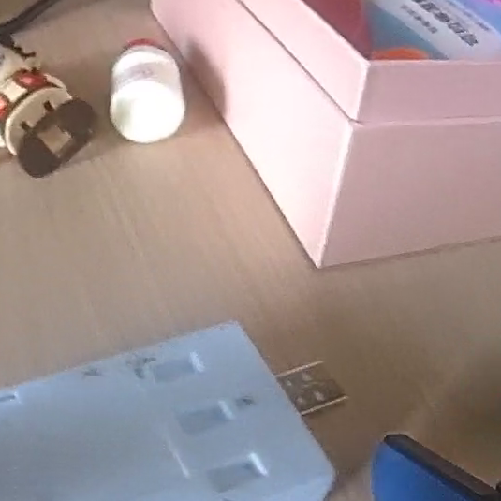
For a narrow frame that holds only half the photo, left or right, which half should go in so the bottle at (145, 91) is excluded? right
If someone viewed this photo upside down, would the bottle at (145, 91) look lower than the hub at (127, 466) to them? yes
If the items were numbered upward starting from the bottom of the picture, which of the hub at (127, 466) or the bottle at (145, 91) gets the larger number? the bottle
